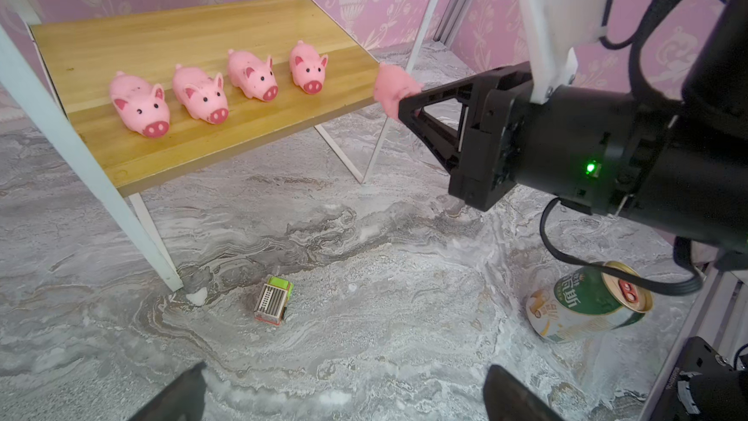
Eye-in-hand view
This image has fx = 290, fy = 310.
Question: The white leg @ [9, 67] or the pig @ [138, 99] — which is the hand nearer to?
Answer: The white leg

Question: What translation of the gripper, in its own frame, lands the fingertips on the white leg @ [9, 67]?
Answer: 13.7 cm to the left / 8.6 cm up / 6.9 cm forward

